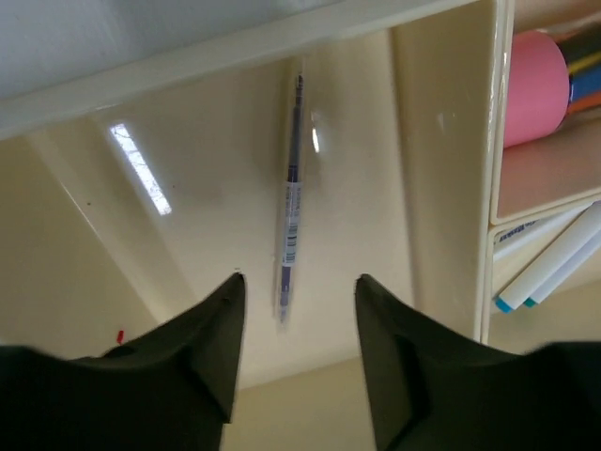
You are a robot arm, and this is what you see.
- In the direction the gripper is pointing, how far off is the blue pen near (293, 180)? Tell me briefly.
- 5.3 cm from the fingertips.
